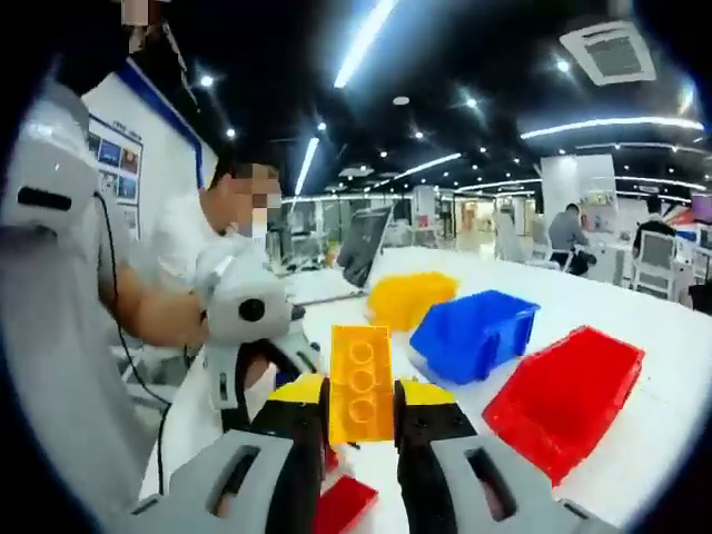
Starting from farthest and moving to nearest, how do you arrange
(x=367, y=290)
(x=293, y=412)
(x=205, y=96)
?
(x=205, y=96) → (x=367, y=290) → (x=293, y=412)

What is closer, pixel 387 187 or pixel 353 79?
pixel 353 79

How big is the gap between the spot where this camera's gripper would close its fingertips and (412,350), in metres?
0.248

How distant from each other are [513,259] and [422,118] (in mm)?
3002

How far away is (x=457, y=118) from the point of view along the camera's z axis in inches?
113.62

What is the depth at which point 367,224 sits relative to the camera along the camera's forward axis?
774 mm

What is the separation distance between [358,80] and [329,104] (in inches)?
25.92

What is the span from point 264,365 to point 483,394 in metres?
0.253

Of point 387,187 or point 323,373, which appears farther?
point 387,187

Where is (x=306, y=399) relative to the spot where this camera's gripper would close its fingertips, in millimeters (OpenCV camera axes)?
(-33, -3, -47)

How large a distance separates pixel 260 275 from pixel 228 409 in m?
0.113

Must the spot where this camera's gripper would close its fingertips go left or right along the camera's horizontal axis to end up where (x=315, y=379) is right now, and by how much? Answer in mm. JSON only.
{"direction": "left", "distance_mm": 33}

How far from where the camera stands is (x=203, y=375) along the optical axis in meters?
0.276

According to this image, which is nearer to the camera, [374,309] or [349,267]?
[374,309]

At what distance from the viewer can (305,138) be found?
12.169 ft

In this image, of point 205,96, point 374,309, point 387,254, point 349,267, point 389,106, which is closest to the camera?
point 374,309

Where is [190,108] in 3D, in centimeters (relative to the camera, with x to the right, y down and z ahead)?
(-213.8, -201.2, 182.1)

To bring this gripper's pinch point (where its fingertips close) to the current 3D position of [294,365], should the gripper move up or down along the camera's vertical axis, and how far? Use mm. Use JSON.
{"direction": "down", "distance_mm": 30}

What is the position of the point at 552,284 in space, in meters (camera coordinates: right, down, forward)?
(0.628, 0.051, 0.582)

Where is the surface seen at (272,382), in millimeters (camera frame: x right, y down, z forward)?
(-124, 158, 282)

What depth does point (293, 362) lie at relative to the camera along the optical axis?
19.0 cm

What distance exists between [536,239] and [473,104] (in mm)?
2029

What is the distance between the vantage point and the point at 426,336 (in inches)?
12.18

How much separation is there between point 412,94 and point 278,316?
130.09 inches

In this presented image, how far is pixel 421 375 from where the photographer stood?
11.30 inches

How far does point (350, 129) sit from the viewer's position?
3.494 metres

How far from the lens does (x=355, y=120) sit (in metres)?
3.206
